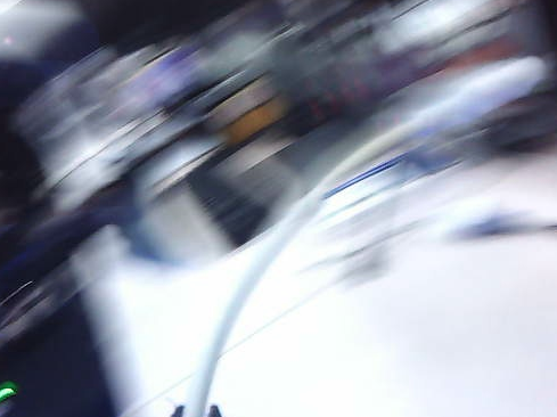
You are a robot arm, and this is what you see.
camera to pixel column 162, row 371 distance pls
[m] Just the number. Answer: 0.625
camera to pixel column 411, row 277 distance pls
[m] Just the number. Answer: 0.592
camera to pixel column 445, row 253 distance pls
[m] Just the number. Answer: 0.604
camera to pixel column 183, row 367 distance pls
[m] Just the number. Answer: 0.615
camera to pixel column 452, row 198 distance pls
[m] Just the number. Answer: 0.693
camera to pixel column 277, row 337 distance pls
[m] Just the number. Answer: 0.594
